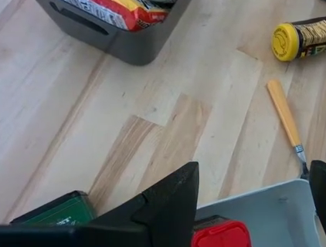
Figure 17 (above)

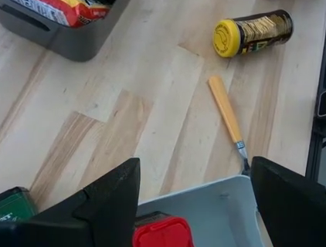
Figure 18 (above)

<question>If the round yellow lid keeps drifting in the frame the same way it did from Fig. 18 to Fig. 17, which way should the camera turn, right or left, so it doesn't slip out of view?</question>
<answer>right</answer>
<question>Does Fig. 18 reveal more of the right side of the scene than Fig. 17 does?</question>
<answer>yes</answer>
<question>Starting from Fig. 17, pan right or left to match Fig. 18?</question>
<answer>right</answer>
